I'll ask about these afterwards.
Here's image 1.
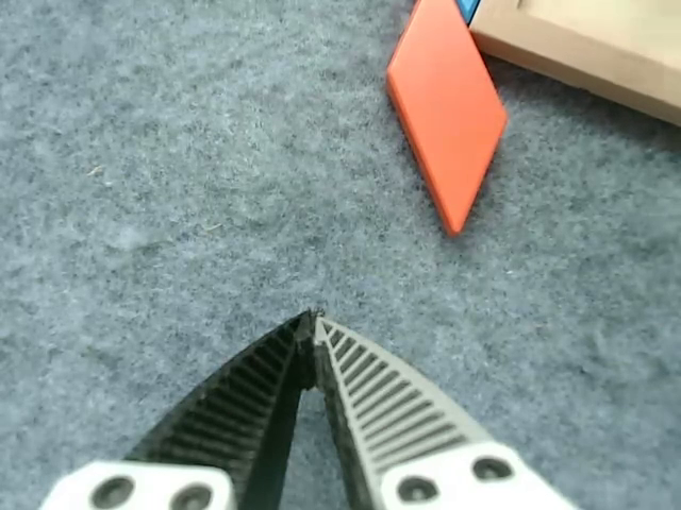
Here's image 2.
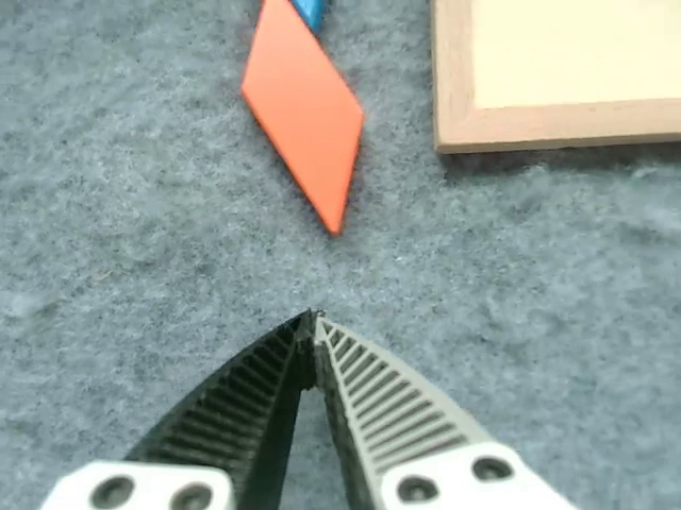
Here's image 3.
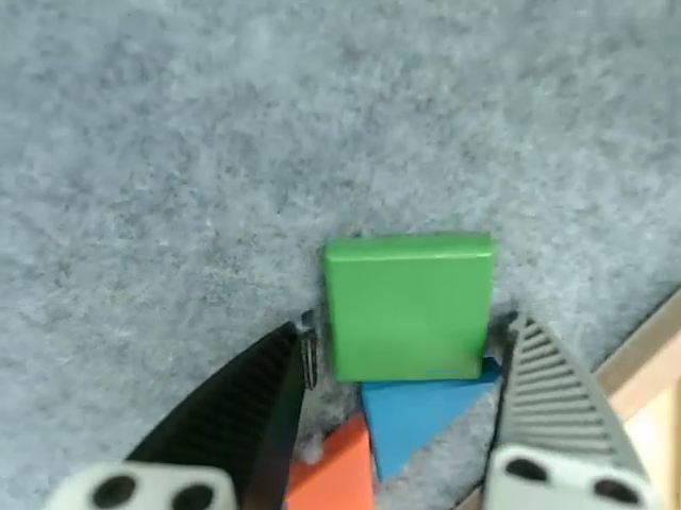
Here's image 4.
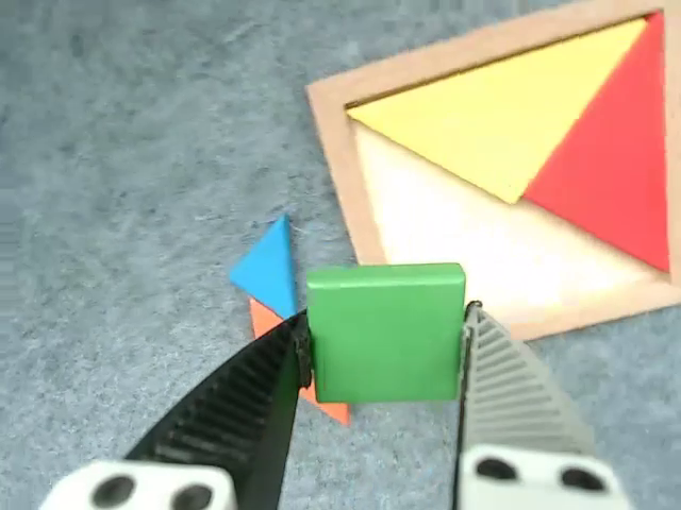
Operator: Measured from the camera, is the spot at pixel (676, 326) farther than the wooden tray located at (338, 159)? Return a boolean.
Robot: True
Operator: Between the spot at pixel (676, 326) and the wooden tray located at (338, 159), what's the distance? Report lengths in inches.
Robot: 6.2 inches.
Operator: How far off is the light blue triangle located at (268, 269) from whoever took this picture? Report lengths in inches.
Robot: 7.3 inches.
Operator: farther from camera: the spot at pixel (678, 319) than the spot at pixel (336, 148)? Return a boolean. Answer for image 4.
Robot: True
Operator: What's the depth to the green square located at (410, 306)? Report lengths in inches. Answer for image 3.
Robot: 4.1 inches.
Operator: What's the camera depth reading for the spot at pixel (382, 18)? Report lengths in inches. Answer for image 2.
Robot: 5.5 inches.
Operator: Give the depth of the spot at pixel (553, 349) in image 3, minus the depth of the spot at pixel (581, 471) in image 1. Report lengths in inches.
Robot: -0.9 inches.
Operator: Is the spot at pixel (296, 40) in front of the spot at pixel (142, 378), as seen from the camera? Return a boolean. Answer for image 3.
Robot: True
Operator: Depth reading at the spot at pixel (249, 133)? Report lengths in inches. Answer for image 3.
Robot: 3.8 inches.
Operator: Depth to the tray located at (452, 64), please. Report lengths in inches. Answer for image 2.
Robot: 5.1 inches.
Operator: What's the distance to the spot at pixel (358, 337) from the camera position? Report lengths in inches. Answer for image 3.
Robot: 4.2 inches.
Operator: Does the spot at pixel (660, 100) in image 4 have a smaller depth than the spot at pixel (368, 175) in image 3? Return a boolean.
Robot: False
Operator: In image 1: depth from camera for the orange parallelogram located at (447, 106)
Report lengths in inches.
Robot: 5.0 inches.
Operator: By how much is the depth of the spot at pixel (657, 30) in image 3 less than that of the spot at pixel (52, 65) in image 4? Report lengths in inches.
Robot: 3.2 inches.
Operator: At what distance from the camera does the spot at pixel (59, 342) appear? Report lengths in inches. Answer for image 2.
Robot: 5.5 inches.
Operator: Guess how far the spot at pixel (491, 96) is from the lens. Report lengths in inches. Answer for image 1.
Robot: 5.0 inches.
